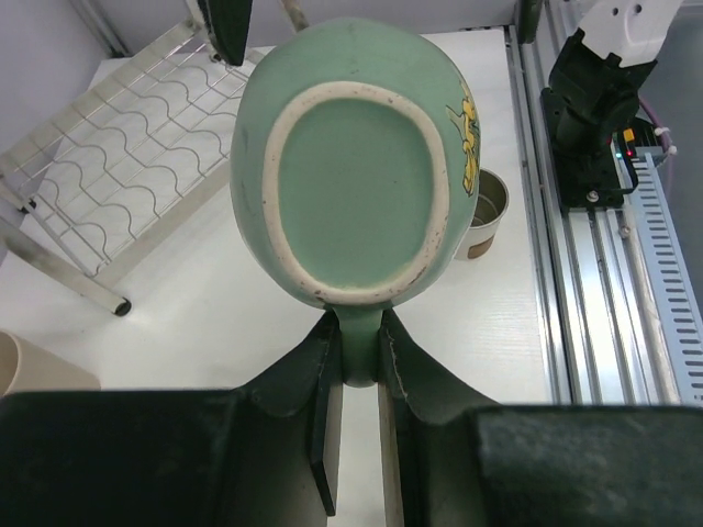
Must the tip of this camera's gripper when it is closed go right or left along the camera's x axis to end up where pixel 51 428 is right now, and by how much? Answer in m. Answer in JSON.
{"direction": "left", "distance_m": 0.025}

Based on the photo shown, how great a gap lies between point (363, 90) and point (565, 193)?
1.601ft

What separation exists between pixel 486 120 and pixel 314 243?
563mm

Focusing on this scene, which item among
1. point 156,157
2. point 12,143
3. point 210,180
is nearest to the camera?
point 210,180

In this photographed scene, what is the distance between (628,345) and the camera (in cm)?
43.0

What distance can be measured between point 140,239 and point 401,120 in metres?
0.473

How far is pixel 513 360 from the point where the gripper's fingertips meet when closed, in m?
0.342

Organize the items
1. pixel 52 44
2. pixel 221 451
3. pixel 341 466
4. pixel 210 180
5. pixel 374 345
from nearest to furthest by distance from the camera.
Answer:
pixel 221 451, pixel 374 345, pixel 341 466, pixel 210 180, pixel 52 44

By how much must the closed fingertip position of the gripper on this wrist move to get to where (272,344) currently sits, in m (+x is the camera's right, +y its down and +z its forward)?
(-0.096, 0.071, 0.335)

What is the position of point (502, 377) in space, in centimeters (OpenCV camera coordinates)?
(14.8, 11.5, 43.4)

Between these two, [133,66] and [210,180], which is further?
[133,66]

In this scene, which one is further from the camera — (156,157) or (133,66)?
(133,66)

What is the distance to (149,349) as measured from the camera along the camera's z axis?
502 millimetres

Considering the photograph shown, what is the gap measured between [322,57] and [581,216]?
1.618 ft

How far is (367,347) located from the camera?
0.407 feet

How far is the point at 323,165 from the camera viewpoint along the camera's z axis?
0.297 feet

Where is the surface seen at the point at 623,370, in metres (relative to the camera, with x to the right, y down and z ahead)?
(0.264, 0.106, 0.421)

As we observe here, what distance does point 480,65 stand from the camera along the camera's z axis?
2.100ft

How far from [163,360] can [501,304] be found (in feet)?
1.276

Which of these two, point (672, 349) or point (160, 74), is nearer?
point (672, 349)

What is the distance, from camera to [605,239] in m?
0.486

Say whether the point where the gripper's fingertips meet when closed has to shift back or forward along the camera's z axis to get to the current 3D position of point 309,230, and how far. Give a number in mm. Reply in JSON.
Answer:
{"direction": "back", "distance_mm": 54}

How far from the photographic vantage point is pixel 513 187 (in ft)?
1.754

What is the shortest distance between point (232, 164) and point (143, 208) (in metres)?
0.495

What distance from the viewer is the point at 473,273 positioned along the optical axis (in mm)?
490

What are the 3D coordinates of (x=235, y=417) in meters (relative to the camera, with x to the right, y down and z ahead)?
(-0.011, 0.014, 0.039)

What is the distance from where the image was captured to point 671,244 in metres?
0.471
